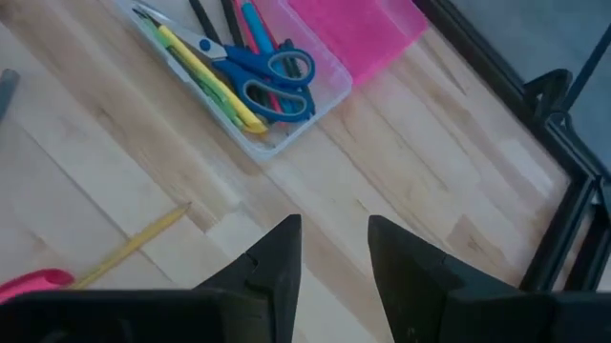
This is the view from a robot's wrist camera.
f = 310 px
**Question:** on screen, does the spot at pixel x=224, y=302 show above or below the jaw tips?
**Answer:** below

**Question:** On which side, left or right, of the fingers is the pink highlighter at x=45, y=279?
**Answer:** left

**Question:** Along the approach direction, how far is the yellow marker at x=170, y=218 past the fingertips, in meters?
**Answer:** ~0.140 m

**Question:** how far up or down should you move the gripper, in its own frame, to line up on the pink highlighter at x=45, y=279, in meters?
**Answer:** 0.095 m down

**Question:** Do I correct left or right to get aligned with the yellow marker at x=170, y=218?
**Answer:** left

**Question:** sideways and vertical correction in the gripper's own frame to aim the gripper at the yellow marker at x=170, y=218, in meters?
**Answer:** 0.127 m left, then 0.074 m down

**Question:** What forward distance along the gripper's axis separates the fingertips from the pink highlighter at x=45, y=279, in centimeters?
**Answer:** ~8.6 cm

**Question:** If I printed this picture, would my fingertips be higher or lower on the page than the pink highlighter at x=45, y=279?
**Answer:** higher

